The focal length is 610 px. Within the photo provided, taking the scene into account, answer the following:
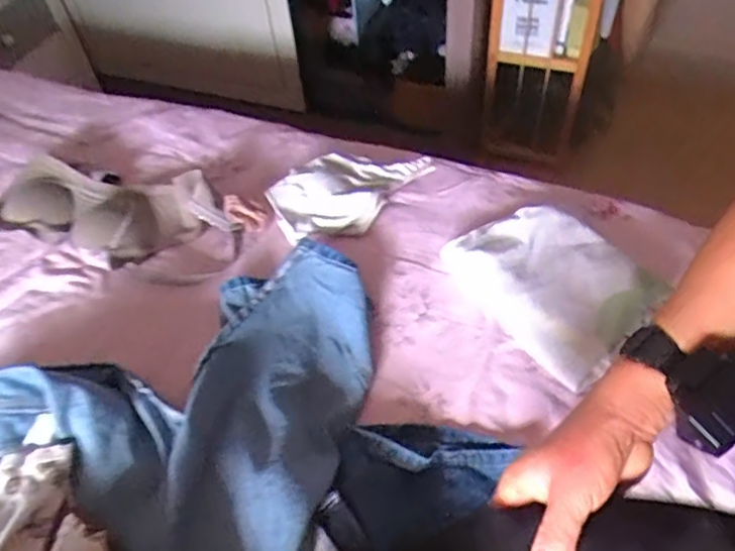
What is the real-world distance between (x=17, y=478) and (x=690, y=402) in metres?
0.58

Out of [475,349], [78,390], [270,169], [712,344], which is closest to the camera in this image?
[712,344]

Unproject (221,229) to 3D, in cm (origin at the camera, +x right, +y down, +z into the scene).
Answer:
(-21.3, -6.7, 89.2)

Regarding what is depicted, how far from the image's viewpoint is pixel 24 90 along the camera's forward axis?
1070 mm

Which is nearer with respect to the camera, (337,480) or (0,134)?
(337,480)

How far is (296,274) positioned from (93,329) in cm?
28.5

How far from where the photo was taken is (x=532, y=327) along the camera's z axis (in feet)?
2.40

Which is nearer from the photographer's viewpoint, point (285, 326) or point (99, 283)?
point (285, 326)

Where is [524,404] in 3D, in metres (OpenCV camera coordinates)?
(0.176, 0.144, 0.686)

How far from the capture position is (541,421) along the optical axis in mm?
670

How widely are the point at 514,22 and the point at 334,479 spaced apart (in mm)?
1176

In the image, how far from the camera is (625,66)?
173.5 centimetres

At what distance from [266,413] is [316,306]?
157 millimetres

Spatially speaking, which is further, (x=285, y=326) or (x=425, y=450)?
(x=285, y=326)

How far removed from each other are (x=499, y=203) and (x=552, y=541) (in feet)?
2.13

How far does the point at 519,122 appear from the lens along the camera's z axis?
1524mm

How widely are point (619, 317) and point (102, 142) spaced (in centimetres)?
85.0

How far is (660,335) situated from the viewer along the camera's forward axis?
403 mm

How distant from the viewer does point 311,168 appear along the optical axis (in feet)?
3.08

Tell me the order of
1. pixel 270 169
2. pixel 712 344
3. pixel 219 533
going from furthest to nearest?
pixel 270 169 → pixel 219 533 → pixel 712 344

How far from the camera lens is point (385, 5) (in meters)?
1.79

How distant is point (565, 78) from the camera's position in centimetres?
144.9

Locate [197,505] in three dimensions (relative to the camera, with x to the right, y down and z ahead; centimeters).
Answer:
(-16.0, 21.6, 57.5)
